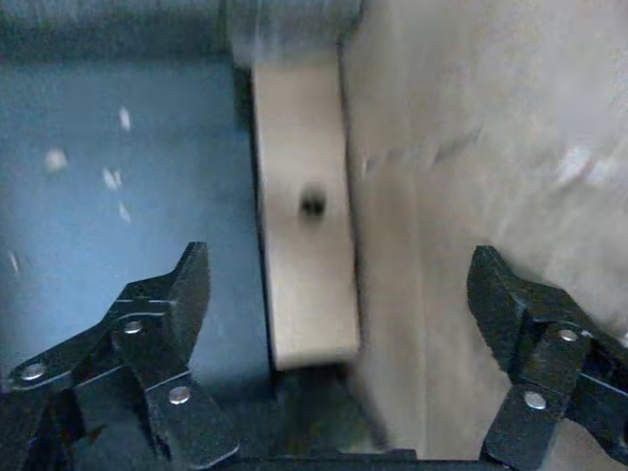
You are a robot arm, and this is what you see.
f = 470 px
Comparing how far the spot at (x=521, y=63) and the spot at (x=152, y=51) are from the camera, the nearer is the spot at (x=521, y=63).
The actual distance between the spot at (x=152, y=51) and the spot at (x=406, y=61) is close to five inches.
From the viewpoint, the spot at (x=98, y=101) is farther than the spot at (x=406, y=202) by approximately two inches.
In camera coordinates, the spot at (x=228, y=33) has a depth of nine inches.
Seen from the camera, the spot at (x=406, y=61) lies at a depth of eight inches.
